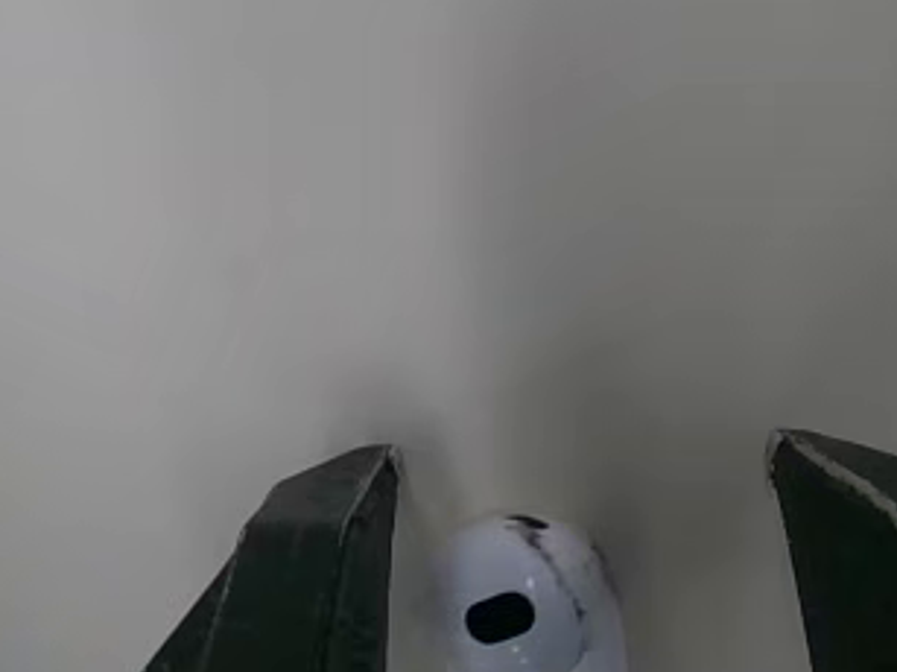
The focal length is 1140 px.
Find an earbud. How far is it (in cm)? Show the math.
Pixel: (530, 606)
Edges: (452, 665), (622, 641)
Span in the image = sqrt((622 - 452)**2 + (665 - 641)**2) = 172 px
Actual span ~ 1.6 cm
Depth = focal length * actual span / span in the image = 1140 * 1.6 / 172 = 10.6 cm
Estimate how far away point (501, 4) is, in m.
0.089
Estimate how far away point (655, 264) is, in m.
0.096
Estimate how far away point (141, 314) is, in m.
0.097
